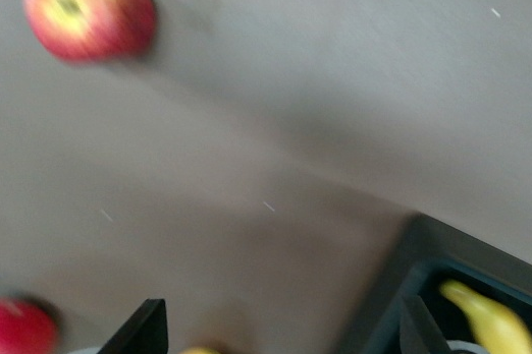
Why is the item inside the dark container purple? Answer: It isn't purple; it's yellow.
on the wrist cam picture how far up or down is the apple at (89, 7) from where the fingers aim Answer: 149 millimetres up
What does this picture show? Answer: A gripper's view of a pale surface with a red and yellow apple, another round red object, and a dark container holding something yellow.
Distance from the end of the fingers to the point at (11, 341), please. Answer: 297 millimetres
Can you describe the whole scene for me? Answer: A robot's wrist camera looks down at a plain greyish surface with soft shadows across it. A red and yellow apple sits near the top left, and a rounder red object is partly visible at the lower left. At the lower right is a dark container with a yellow item inside, and the black gripper fingers show along the bottom edge.
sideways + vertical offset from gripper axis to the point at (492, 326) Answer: 149 millimetres to the right, 79 millimetres down
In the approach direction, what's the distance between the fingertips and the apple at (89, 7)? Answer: 95 millimetres
